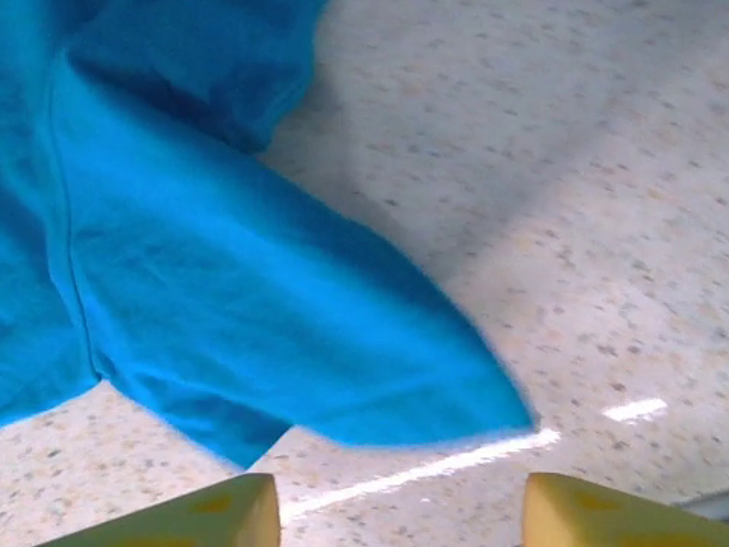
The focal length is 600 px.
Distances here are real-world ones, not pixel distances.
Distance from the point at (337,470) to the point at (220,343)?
7.5 centimeters
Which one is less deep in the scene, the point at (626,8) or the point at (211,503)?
the point at (211,503)
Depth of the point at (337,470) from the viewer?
25.3 centimeters
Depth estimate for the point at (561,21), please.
22.3 centimeters
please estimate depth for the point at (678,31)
21.5 centimeters
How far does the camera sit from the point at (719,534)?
6.7 centimeters
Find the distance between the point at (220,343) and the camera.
23.3 centimeters
